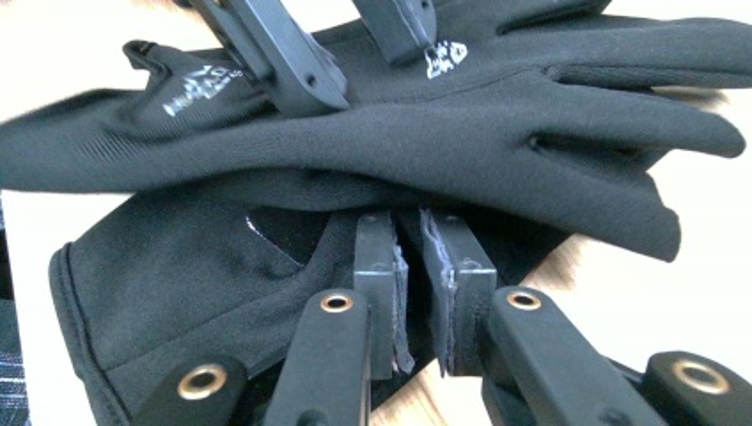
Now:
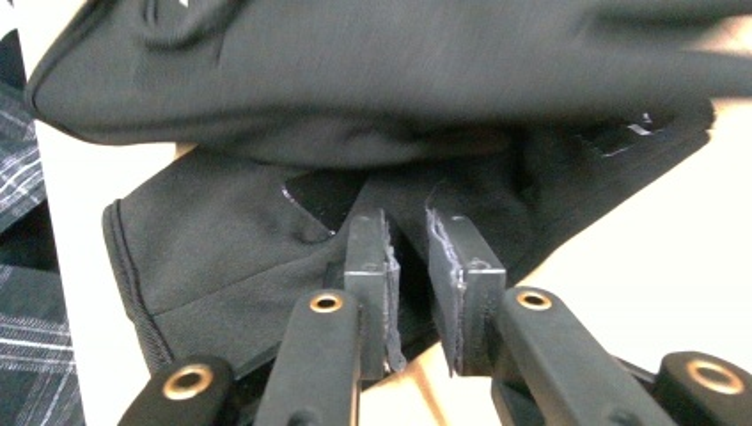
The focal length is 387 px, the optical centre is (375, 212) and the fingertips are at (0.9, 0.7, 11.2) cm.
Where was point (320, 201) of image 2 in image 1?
[286, 232]
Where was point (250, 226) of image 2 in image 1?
[213, 263]
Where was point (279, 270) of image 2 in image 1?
[246, 309]
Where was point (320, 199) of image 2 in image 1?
[286, 230]
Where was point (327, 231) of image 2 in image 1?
[296, 263]
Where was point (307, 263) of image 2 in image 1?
[276, 300]
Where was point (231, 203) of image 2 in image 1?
[191, 240]
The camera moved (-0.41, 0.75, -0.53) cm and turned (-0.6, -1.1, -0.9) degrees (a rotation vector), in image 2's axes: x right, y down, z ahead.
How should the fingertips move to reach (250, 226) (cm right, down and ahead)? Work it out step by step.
Match in image 1: (213, 263)
Lens distortion: small
Corrected for the turn = (213, 263) rotated by (0.6, 1.1, 0.9) degrees = (221, 256)
Disparity in y = 256 - 226 = 30 px
Pixels from centre = 256 - 212 = 44 px
Depth = (focal length * move down - pixels from centre * move ahead) / disparity = (387 * 0.75 - 44 * (-0.53)) / 30 = (290.25 - (-23.32)) / 30 = 313.57 / 30 = 10.5 cm
Right of the camera = (x - centre x) * depth / focal length = (250 - 375) * 10.5 / 387 = -3.4 cm
Down from the camera = (y - centre y) * depth / focal length = (226 - 212) * 10.5 / 387 = 0.4 cm
From the fingertips = (right, down, depth) - fingertips = (-3.4, 0.4, 10.5) - (0.9, 0.7, 11.2) = (-4.3, -0.3, -0.7) cm
Would closing now pinch that exact spot? maybe
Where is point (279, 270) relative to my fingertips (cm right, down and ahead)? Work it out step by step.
Match in image 1: (246, 309)
Lens distortion: small
Corrected for the turn = (246, 309) rotated by (0.6, 1.1, 0.9) degrees = (253, 302)
Disparity in y = 302 - 270 = 32 px
Pixels from centre = 302 - 212 = 90 px
Depth = (focal length * move down - pixels from centre * move ahead) / disparity = (387 * 0.75 - 90 * (-0.53)) / 32 = (290.25 - (-47.7)) / 32 = 337.95 / 32 = 10.6 cm
Right of the camera = (x - centre x) * depth / focal length = (279 - 375) * 10.6 / 387 = -2.6 cm
Down from the camera = (y - centre y) * depth / focal length = (270 - 212) * 10.6 / 387 = 1.6 cm
From the fingertips = (right, down, depth) - fingertips = (-2.6, 1.6, 10.6) - (0.9, 0.7, 11.2) = (-3.5, 0.9, -0.6) cm
Would closing now pinch that exact spot? maybe
